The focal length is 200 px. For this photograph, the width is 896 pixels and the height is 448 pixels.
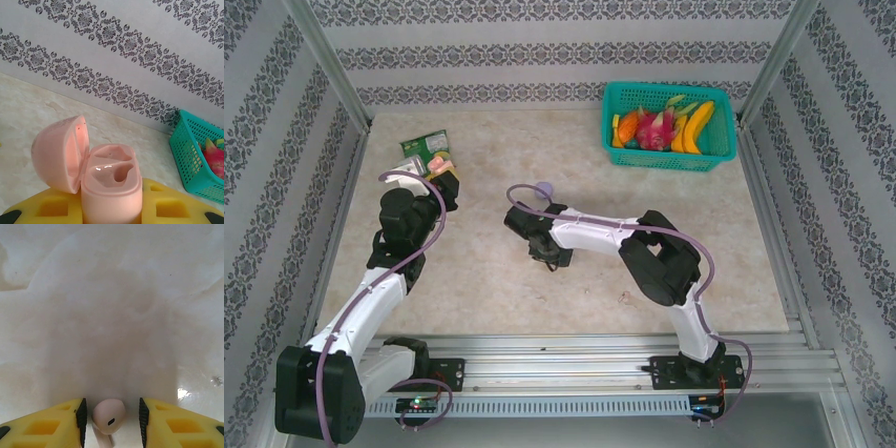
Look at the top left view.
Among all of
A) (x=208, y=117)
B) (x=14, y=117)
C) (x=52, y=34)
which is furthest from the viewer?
(x=208, y=117)

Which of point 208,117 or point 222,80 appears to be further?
point 208,117

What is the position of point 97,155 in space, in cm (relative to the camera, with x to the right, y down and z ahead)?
(-0.6, 1.7, 8.1)

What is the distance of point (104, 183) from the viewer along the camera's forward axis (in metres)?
0.068

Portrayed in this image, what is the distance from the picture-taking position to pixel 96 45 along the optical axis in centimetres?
47.9

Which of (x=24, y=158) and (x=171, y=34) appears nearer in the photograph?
(x=24, y=158)

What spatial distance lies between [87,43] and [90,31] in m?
0.031

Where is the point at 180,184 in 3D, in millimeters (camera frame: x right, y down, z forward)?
(182, 192, 536)

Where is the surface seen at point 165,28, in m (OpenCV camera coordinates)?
(0.124, -0.193, 0.474)

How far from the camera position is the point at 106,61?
1.666ft

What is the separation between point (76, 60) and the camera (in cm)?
49.5

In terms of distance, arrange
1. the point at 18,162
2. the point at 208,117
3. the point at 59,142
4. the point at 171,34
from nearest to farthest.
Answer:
1. the point at 59,142
2. the point at 18,162
3. the point at 171,34
4. the point at 208,117

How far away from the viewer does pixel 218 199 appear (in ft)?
1.745

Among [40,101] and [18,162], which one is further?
[40,101]

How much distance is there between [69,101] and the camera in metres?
0.548

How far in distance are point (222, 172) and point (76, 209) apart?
22.97 inches

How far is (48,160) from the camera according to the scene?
0.215ft

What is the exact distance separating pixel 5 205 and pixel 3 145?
0.109m

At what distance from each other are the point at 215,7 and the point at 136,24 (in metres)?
0.181

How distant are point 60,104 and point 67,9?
21.9 centimetres

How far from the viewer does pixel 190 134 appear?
537 mm

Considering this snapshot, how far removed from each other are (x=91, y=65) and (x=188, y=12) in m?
0.251

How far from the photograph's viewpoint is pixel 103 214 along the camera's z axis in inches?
2.37
